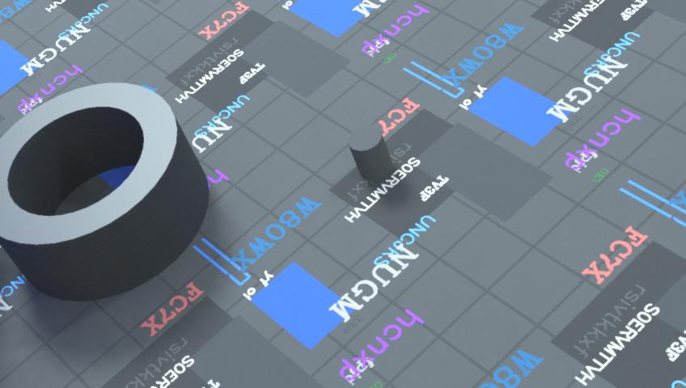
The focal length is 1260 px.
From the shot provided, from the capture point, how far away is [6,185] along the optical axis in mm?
655

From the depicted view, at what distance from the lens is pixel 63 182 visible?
70.3 centimetres

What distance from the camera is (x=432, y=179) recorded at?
642 mm

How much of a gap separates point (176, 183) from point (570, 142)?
200 millimetres

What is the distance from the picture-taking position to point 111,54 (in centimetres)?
78.5

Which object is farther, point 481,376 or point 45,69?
point 45,69

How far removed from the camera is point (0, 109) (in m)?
0.779

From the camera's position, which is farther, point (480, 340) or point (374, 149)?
point (374, 149)

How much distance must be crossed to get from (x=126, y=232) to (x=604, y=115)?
24.7 cm

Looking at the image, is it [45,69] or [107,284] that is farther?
[45,69]

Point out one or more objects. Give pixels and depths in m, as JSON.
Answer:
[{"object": "cap", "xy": [370, 153], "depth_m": 0.637}]

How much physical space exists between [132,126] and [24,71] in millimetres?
154

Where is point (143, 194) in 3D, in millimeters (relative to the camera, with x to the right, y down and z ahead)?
(-98, 0, 622)

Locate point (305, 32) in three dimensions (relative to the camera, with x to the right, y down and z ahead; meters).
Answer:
(-0.022, -0.096, 0.747)

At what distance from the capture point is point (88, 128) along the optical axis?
69.0cm

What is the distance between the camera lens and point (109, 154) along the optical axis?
27.77 inches

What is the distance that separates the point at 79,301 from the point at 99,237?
52 mm

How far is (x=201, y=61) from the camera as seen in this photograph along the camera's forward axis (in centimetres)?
75.6
